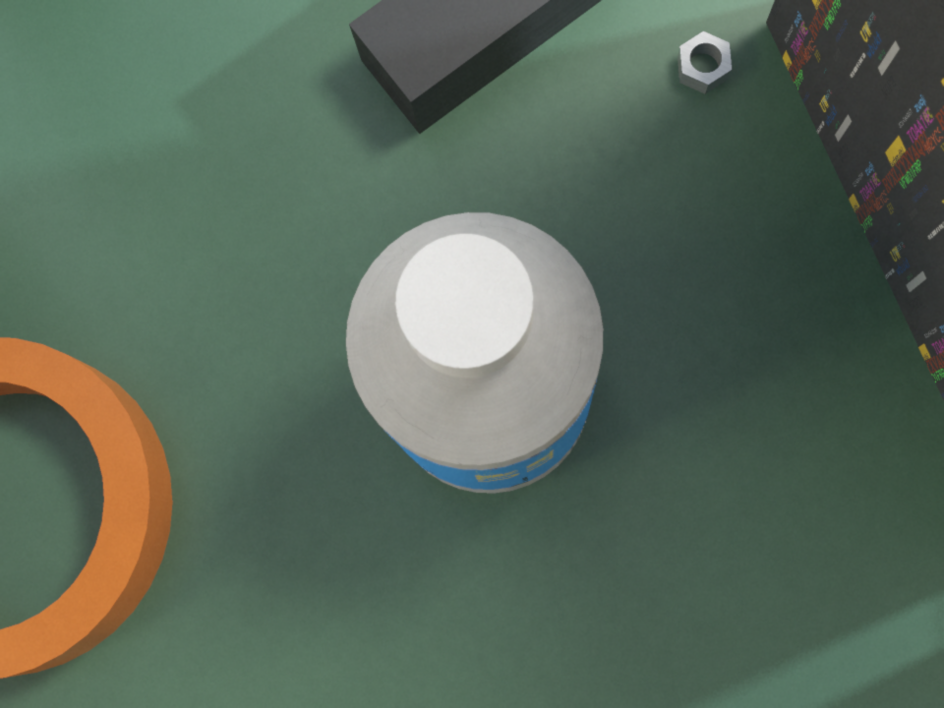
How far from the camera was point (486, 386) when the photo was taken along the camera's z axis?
0.294 m

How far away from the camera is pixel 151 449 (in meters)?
0.396

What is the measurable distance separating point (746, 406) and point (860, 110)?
0.097 meters

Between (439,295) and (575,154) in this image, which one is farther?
(575,154)

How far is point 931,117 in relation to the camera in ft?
1.083

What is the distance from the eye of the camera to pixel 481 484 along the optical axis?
0.368m

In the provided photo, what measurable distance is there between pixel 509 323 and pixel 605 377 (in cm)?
13.5

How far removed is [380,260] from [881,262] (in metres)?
0.175

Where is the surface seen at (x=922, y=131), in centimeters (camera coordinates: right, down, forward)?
(12.0, -5.9, 33.8)

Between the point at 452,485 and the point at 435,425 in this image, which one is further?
the point at 452,485

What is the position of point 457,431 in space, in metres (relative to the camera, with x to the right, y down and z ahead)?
(-0.003, 0.018, 0.304)

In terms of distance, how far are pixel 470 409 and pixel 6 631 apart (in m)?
0.174

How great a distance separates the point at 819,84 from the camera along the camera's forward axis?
1.307 ft

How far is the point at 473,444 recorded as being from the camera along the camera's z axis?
0.307 metres

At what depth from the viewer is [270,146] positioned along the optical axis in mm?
427

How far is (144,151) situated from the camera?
429mm

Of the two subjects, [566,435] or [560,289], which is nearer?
[560,289]
